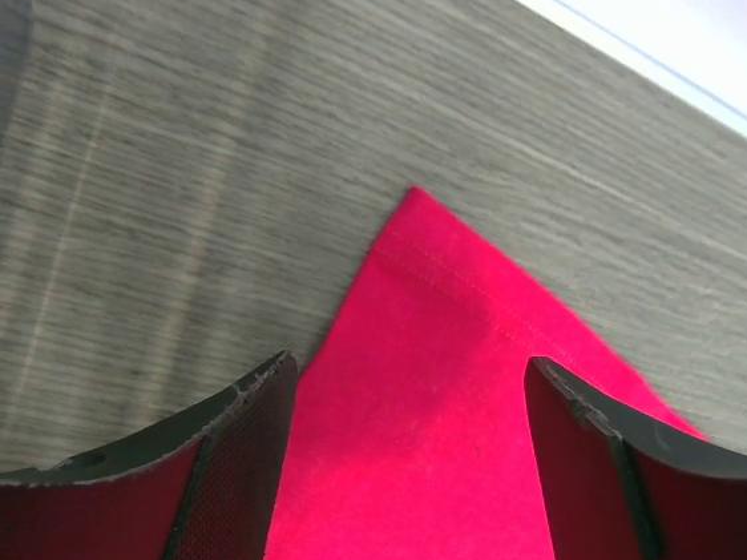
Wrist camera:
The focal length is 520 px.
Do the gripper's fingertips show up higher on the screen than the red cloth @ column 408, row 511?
yes
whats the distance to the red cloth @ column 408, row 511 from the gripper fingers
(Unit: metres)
0.055 metres
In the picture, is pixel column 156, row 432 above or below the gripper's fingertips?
below
